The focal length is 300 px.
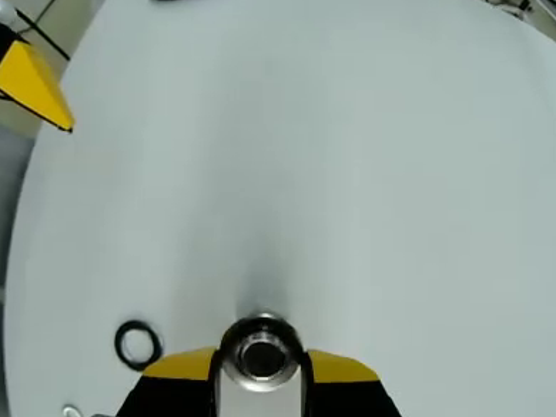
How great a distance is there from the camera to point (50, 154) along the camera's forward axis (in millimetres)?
196

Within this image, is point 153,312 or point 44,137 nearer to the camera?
point 153,312

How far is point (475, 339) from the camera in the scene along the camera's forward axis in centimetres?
17.0

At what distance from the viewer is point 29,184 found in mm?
189

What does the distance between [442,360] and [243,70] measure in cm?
25.9

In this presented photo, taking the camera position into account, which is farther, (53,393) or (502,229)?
(502,229)

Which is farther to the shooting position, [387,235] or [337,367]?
[387,235]

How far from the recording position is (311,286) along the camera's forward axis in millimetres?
178

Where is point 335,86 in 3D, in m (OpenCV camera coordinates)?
(0.046, -0.095, 0.219)

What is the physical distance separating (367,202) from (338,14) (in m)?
0.188

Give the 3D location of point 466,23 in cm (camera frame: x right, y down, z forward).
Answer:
(23.2, -22.2, 26.0)

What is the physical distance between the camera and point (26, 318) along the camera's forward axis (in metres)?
0.160

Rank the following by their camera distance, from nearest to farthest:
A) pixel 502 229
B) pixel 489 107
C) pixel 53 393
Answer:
pixel 53 393, pixel 502 229, pixel 489 107

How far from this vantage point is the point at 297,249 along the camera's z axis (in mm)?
184

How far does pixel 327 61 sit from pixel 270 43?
0.165ft

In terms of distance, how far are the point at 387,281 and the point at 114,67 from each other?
27.7 centimetres

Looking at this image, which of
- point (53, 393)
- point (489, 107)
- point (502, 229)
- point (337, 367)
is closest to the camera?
point (337, 367)

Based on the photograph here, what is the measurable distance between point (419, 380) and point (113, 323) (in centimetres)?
20.7

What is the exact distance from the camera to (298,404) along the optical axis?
157 millimetres

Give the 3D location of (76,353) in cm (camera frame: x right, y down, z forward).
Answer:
(-13.7, 10.0, 15.7)

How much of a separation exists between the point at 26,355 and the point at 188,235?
0.554 feet

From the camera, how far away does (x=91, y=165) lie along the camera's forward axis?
0.638 ft

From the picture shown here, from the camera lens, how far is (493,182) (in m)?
0.204
